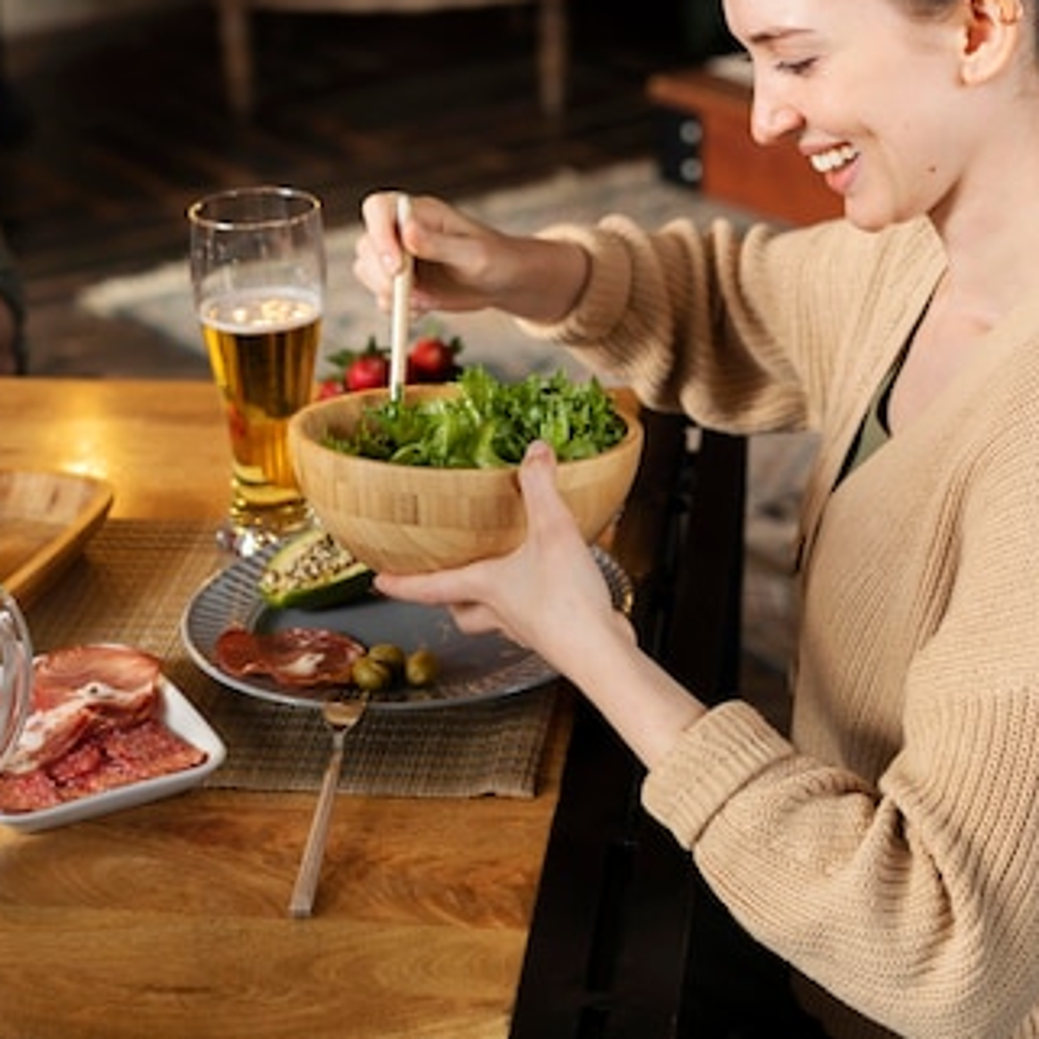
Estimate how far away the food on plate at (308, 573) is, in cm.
158.3
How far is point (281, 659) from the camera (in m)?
1.515
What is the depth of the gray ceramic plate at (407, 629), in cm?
155.4
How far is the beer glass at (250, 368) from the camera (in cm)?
170.7
